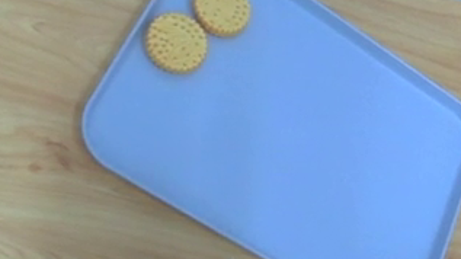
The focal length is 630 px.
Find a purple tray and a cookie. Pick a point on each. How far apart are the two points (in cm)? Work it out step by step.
Purple tray: pixel (300, 143), depth ≈ 50.8 cm
Cookie: pixel (218, 3), depth ≈ 49.9 cm
Difference in the image plane ≈ 12.8 cm
Depth difference = 50.8 − 49.9 = 0.9 cm
Straight-line distance = √(difference in the image plane² + depth difference²) = √(12.8² + 0.9²) = 12.8 cm
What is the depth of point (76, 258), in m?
0.431
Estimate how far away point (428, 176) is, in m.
0.545
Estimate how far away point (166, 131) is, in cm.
47.0
